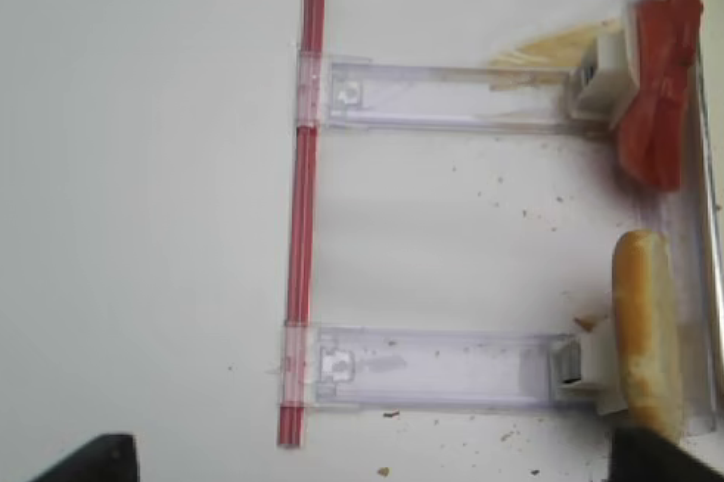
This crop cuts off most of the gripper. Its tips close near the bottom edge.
gripper tip distance to the red strip near (288, 429)	20.4 centimeters
